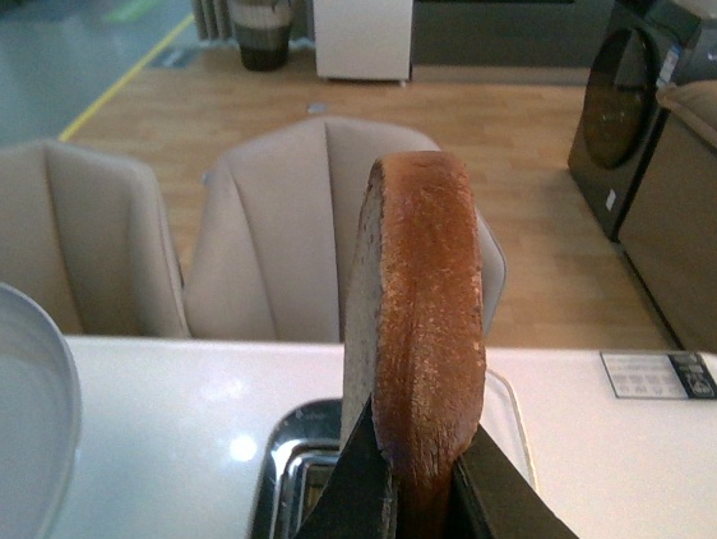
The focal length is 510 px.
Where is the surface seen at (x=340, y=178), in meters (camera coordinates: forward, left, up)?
(0.809, 0.029, 0.144)

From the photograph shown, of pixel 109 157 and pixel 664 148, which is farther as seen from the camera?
pixel 664 148

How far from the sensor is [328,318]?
2.932 ft

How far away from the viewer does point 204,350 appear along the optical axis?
26.92 inches

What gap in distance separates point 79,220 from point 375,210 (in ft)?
2.576

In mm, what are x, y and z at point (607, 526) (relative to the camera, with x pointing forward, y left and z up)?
(501, -254, -262)

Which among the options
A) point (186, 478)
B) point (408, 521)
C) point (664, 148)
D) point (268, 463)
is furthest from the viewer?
point (664, 148)

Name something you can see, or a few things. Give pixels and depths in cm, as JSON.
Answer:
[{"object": "bread", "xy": [428, 316], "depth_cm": 7.9}]

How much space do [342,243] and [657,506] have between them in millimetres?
558

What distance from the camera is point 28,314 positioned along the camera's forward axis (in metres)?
0.239

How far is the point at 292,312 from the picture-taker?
2.814 ft

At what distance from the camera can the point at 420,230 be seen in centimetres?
8.8

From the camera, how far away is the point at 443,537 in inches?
2.89

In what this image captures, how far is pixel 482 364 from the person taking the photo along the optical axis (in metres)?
0.078

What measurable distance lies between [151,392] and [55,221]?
344 mm

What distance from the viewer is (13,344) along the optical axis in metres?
0.243

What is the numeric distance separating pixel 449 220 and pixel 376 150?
2.418 feet

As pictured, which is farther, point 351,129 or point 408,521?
point 351,129
